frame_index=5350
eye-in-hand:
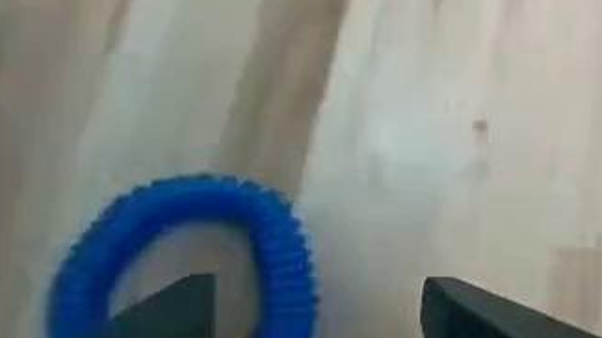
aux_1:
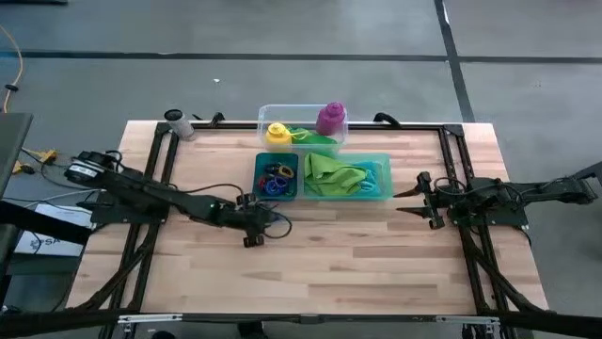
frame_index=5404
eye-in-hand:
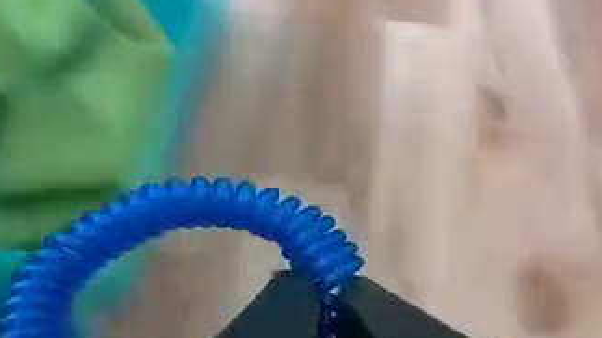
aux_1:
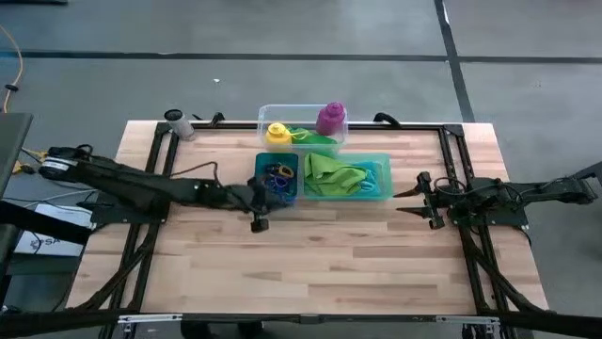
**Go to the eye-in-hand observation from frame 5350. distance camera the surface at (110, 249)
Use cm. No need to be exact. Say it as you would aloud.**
twelve centimetres

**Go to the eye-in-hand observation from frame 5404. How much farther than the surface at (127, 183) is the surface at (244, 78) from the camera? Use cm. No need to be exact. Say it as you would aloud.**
nine centimetres

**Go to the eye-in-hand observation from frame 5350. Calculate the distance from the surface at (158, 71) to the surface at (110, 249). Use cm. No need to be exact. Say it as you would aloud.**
four centimetres

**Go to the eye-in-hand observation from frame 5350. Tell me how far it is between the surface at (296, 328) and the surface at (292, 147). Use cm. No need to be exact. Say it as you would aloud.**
four centimetres

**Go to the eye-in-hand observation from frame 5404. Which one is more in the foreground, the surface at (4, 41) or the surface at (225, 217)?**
the surface at (225, 217)

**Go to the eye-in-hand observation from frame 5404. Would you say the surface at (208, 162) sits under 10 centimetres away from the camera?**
no

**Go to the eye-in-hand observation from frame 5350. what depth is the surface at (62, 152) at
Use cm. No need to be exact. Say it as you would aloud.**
thirteen centimetres

